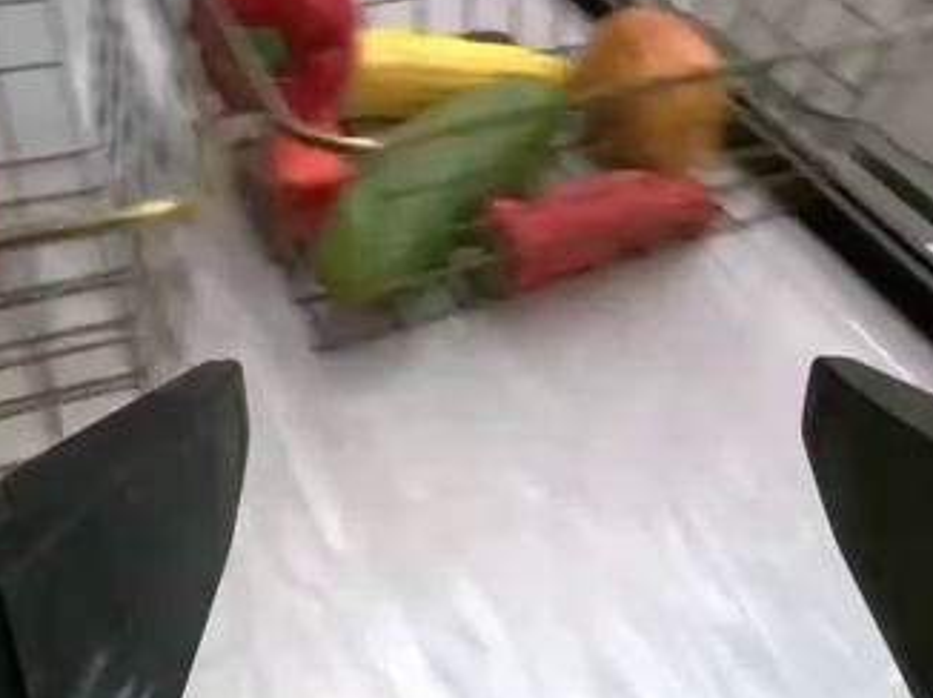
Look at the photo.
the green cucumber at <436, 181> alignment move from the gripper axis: left by 12mm; down by 50mm
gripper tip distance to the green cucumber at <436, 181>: 264mm
